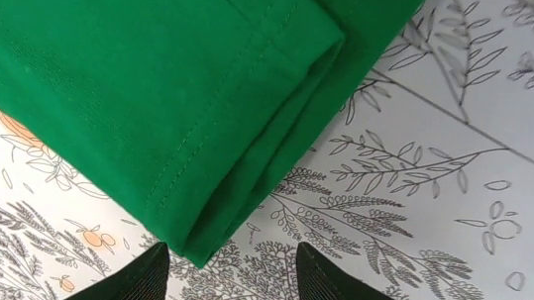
If the hand keeps moving straight where it points, how far until the fingertips are level with the green cloth at (x=182, y=79)? Answer in cm. Answer in a sentence.
To be level with the green cloth at (x=182, y=79), the gripper must still advance 3.8 cm.

The green cloth at (x=182, y=79) - right of the hand or not? Write 1 for yes and 0 for no.
0

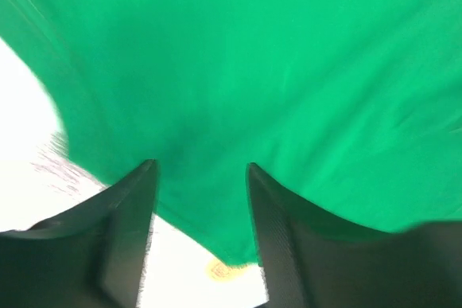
If the hand keeps moving straight where it points, how far until the fingertips are level with the green cloth at (x=303, y=56)? Answer in cm. Answer in a sentence.
To be level with the green cloth at (x=303, y=56), the gripper must still advance 6.5 cm.

The green cloth at (x=303, y=56) - right of the hand or not? Write 1 for yes and 0 for no.
1

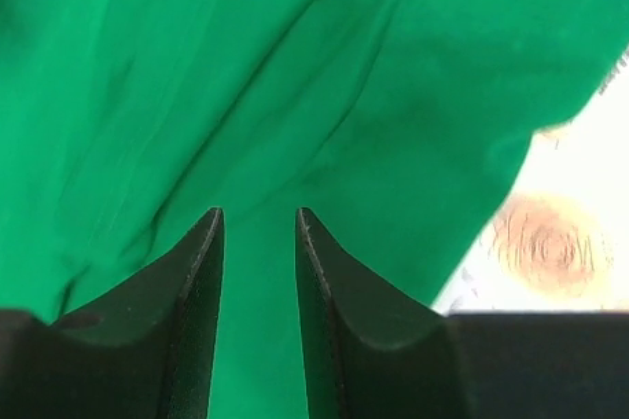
If the hand keeps moving straight where it points, how far until the fingertips are level with the green cloth at (x=260, y=17)? Answer in cm. Answer in a sentence.
To be level with the green cloth at (x=260, y=17), the gripper must still advance 8.7 cm.

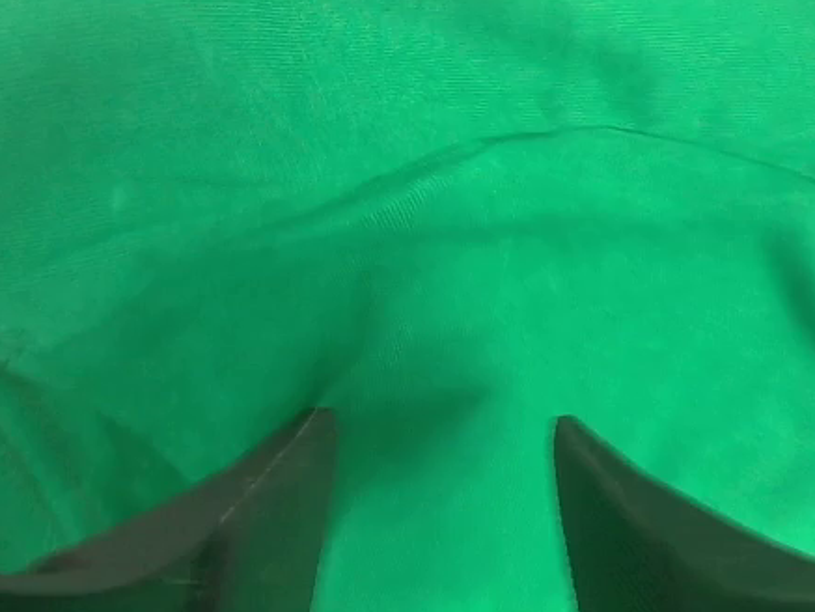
If the hand keeps moving straight where it points, how far until the fingertips are level with the green cloth at (x=679, y=165)? Answer in cm. Answer in a sentence.
To be level with the green cloth at (x=679, y=165), the gripper must still advance 5.3 cm.

